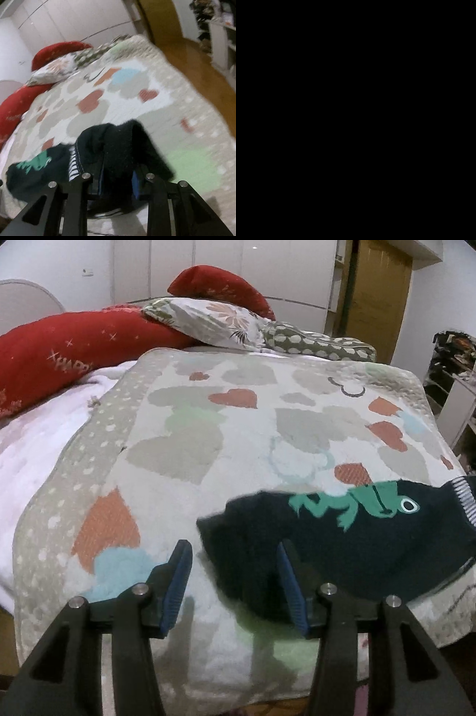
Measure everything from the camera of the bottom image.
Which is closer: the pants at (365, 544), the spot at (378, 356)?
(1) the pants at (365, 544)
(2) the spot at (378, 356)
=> 1
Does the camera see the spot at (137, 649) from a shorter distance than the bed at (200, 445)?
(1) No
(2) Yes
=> 2
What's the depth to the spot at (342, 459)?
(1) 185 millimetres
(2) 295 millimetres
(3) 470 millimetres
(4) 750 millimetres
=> 2
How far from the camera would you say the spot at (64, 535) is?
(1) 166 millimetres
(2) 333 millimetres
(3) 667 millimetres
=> 1
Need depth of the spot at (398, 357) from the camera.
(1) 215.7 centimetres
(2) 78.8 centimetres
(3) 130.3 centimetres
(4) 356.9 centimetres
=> 1
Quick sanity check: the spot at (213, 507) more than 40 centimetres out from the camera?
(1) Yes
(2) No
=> 2
